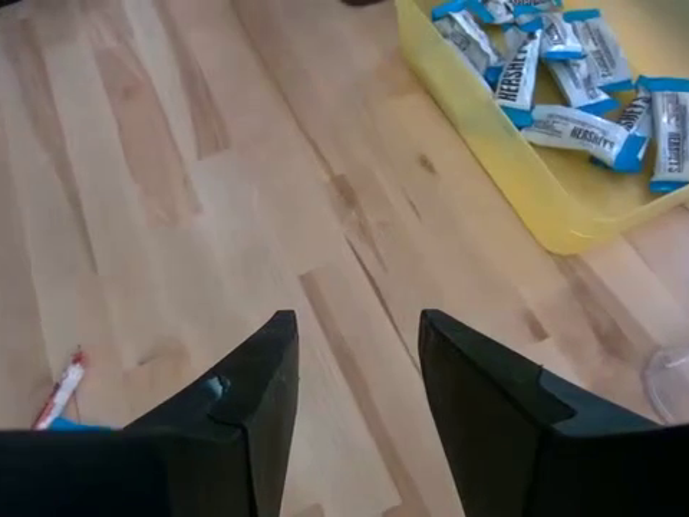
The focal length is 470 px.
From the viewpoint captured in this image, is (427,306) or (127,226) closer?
(427,306)

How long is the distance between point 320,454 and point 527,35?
34.3cm

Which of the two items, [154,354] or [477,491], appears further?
[154,354]

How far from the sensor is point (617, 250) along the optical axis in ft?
1.08

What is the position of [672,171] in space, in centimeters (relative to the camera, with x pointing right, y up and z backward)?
(23.2, 6.1, -33.7)

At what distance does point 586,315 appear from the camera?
0.31 metres

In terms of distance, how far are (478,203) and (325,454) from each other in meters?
0.20

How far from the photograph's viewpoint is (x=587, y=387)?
292mm

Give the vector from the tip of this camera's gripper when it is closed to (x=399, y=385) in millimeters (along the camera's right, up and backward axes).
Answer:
(28, -62, -185)

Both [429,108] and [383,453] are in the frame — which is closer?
[383,453]

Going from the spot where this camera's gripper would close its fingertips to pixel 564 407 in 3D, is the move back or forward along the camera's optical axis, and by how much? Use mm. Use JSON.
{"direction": "back", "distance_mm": 45}

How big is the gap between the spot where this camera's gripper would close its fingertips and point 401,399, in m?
0.20

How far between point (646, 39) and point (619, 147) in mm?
128

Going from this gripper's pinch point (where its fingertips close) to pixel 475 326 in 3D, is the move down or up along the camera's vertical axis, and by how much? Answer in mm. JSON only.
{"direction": "down", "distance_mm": 27}

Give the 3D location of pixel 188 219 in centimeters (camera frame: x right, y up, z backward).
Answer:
(-11.8, 3.0, -34.9)

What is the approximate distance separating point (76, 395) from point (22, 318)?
7.5 cm

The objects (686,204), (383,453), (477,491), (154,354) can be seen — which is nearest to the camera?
(477,491)

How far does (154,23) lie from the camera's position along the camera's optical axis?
1.447 ft

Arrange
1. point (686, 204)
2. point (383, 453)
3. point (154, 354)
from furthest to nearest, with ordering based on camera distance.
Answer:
point (686, 204) → point (154, 354) → point (383, 453)

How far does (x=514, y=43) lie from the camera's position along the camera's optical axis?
37.2 cm

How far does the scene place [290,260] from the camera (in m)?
0.33

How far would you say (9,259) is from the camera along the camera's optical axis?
339 mm

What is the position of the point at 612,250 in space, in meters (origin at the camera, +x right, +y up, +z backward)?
(0.185, 0.005, -0.329)

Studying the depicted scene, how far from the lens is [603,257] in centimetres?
32.7

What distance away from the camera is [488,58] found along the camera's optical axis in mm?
374

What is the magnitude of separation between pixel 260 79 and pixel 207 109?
2.12 inches

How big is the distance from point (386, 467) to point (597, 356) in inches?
5.88
